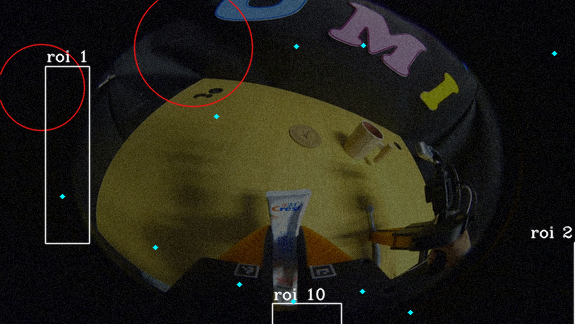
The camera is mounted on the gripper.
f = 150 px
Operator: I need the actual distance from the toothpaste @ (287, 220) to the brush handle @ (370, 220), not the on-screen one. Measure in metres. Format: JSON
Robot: {"result_m": 0.251}
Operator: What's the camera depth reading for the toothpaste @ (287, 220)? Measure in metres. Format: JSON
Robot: {"result_m": 0.129}
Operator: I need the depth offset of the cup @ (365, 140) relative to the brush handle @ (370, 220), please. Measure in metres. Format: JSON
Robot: {"result_m": 0.058}
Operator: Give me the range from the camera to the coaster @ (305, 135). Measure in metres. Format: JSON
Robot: {"result_m": 0.372}
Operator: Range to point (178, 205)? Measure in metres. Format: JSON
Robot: {"result_m": 0.180}
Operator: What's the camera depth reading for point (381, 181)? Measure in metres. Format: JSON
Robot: {"result_m": 0.362}
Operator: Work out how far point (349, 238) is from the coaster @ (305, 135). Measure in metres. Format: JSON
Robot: {"result_m": 0.301}
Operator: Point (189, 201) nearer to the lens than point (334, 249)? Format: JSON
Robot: {"result": false}
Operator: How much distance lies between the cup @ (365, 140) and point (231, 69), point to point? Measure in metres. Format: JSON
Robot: {"result_m": 0.545}
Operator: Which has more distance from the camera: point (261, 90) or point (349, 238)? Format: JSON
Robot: {"result": "point (261, 90)"}
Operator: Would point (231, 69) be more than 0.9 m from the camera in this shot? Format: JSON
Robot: {"result": false}
